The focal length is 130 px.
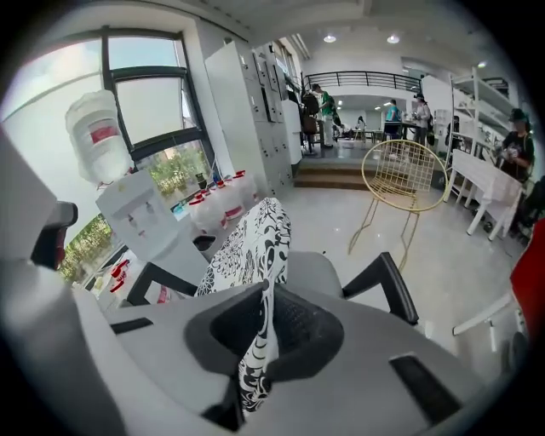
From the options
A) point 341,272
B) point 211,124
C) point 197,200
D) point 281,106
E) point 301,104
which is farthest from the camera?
point 301,104

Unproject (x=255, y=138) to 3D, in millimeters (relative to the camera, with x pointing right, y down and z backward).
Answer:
(-128, -818, -1136)

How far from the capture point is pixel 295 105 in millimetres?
1651

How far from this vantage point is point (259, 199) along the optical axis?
152.1cm

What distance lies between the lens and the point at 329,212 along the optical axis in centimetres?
130.0

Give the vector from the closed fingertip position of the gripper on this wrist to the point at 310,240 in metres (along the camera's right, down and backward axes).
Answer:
(0.358, 0.109, -0.952)

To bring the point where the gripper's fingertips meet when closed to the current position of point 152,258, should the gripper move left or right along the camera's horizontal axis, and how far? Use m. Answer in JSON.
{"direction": "left", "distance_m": 0.613}

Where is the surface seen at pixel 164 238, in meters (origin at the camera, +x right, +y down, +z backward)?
(-0.584, 0.092, -0.607)

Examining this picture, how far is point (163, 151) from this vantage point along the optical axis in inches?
40.66

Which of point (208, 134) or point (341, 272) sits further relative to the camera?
point (208, 134)

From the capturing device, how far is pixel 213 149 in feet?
4.671

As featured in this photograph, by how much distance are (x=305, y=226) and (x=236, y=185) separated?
2.643ft

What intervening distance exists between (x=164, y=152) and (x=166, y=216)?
100.0 cm

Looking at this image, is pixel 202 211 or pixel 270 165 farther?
pixel 270 165

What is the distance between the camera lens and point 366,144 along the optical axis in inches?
122.94

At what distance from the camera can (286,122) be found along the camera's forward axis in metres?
1.614

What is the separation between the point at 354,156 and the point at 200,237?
2879 mm

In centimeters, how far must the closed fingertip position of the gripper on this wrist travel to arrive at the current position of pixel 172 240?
75.0

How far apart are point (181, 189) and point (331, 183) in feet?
6.445

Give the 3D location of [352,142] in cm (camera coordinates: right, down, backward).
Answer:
(283.5, -269.5, -355.2)

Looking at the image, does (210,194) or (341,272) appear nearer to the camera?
(341,272)

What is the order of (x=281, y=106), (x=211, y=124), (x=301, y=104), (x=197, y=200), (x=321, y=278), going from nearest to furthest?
1. (x=321, y=278)
2. (x=197, y=200)
3. (x=211, y=124)
4. (x=281, y=106)
5. (x=301, y=104)

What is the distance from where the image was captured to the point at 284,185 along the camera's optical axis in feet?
5.981

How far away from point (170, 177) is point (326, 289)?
5.513 feet

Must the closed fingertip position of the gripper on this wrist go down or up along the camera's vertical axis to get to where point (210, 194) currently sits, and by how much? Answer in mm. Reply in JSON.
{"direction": "up", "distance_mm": 292}

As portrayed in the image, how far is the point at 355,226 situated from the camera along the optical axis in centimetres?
106.2

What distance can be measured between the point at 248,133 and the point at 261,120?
20.0 centimetres
